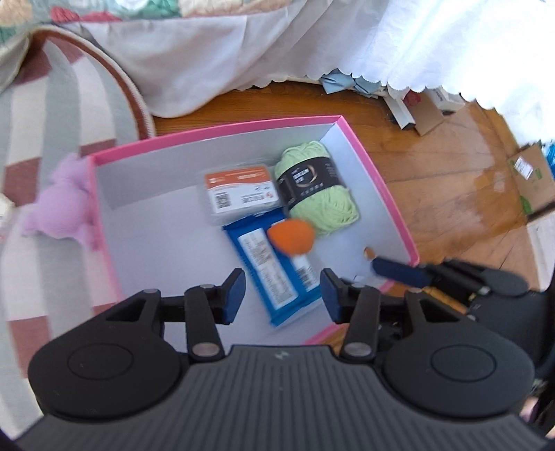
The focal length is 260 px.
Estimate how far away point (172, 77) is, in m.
0.290
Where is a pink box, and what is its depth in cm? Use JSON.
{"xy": [392, 205], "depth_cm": 28.0}
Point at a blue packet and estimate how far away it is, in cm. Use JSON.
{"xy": [278, 278], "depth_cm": 28.1}
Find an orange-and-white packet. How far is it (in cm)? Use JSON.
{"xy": [239, 196], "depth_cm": 28.8}
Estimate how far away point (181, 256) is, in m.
0.268
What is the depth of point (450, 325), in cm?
6.1
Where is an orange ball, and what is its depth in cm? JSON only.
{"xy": [292, 237], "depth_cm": 28.1}
